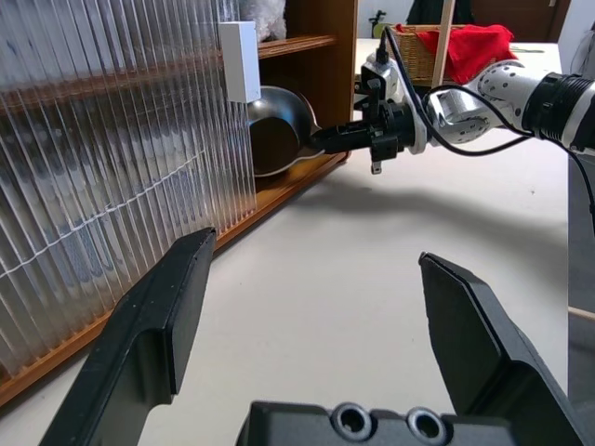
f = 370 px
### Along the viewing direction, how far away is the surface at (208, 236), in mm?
101

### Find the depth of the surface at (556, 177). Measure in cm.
43.5

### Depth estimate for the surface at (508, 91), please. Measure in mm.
347

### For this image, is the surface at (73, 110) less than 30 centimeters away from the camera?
Yes

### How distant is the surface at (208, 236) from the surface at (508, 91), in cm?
35.9

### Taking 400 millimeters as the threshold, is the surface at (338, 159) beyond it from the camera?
Yes

